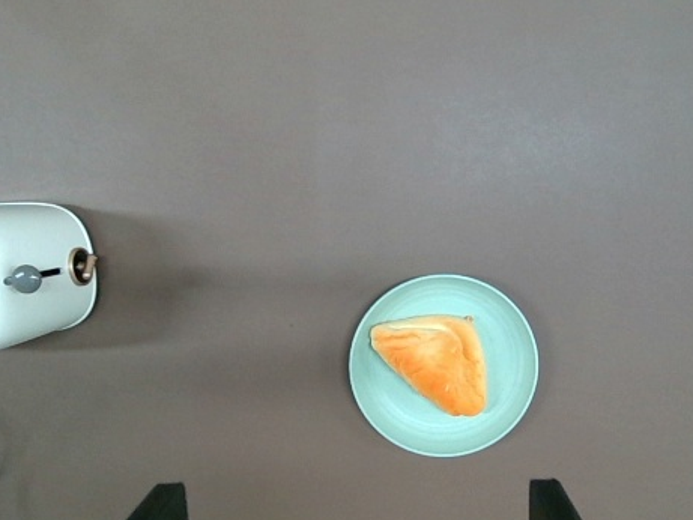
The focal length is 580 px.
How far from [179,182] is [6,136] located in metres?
0.19

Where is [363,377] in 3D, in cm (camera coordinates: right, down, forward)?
(1.9, 12.8, 62.6)

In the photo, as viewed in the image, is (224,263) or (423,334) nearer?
(423,334)

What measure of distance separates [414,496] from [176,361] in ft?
1.01

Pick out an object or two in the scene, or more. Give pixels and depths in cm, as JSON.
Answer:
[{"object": "toaster", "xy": [3, 299], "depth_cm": 51.6}]

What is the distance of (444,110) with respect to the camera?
0.60 metres

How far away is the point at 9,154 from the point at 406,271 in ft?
1.46

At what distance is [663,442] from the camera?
610 mm

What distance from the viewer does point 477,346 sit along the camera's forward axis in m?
0.59

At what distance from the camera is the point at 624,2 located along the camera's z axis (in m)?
0.57

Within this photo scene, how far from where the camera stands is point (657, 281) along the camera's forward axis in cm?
59.4

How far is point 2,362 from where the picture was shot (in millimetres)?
683

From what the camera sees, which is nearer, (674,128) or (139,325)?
(674,128)

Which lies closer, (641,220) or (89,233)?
(641,220)

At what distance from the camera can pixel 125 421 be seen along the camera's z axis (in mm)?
675

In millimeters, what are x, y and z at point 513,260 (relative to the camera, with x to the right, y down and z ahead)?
(180, 1, 609)

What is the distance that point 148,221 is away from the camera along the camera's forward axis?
2.127ft

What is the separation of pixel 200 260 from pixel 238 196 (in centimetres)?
8.2
